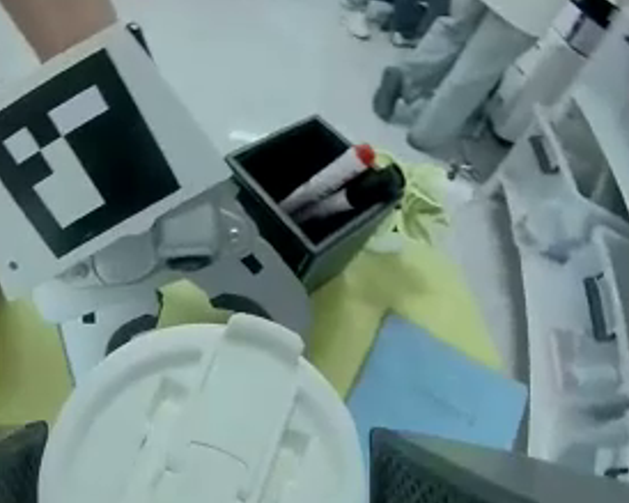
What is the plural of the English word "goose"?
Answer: Geese
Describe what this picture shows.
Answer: A round white lid is in the foreground, with a black-and-white square marker, a dark open box holding markers, and yellow and blue sheets behind it, while people and shelves appear in the background.
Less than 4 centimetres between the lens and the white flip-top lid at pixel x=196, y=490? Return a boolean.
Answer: false
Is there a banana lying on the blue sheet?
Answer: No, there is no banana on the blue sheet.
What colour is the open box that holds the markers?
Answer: The open box is black.
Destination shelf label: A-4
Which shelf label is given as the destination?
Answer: A-4
